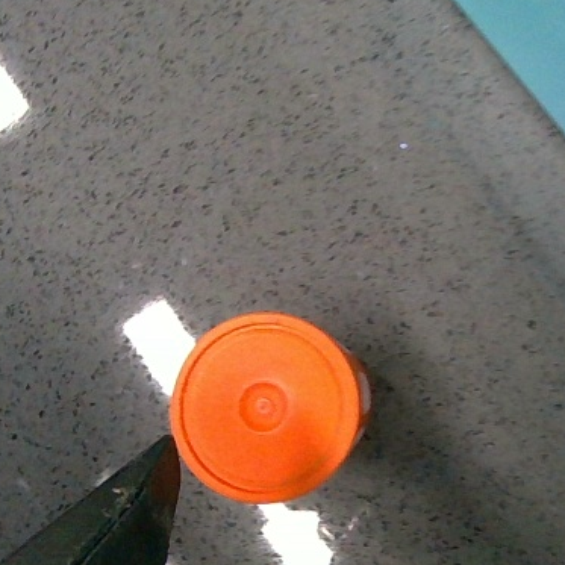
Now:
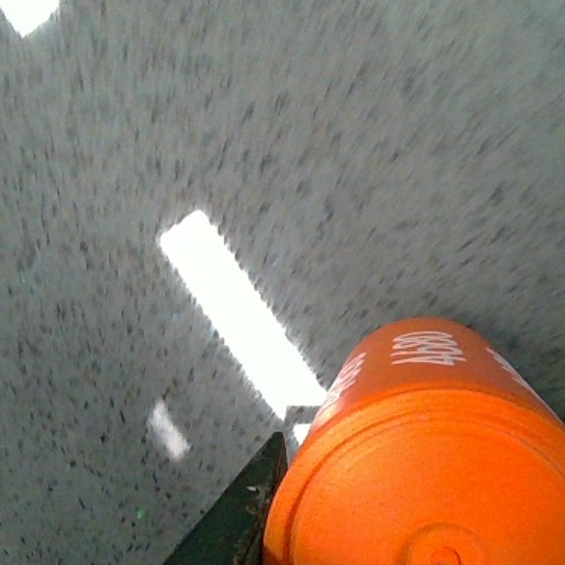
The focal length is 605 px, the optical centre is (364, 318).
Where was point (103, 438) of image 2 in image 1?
[41, 414]
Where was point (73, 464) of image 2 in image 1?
[14, 437]
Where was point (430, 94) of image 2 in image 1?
[303, 136]
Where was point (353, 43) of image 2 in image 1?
[244, 101]
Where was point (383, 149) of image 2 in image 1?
[268, 177]
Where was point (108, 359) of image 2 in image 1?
[47, 348]
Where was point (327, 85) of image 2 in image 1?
[225, 132]
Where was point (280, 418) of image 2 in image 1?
hidden
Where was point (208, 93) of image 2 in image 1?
[133, 140]
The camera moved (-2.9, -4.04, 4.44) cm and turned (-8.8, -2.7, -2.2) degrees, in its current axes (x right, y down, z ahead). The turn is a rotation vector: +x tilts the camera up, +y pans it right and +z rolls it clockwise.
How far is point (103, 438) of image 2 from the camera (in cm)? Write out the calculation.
Match in image 1: (41, 414)
Lens distortion: small
Corrected for the turn = (41, 414) rotated by (8.8, 2.7, 2.2) degrees = (78, 308)
Shift in y = 308 - 438 = -130 px
Pixels from centre = 308 - 318 = -10 px
Depth = (focal length * move down - pixels from centre * move ahead) / shift = (605 * (-4.04) - (-10) * 4.44) / (-130) = (-2444.2 - (-44.4)) / (-130) = -2399.8 / (-130) = 18.5 cm
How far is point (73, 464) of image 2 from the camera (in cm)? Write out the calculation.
Match in image 1: (14, 437)
Lens distortion: small
Corrected for the turn = (14, 437) rotated by (8.8, 2.7, 2.2) degrees = (54, 328)
Shift in y = 328 - 464 = -136 px
Pixels from centre = 328 - 318 = 10 px
Depth = (focal length * move down - pixels from centre * move ahead) / shift = (605 * (-4.04) - 10 * 4.44) / (-136) = (-2444.2 - 44.4) / (-136) = -2488.6 / (-136) = 18.3 cm
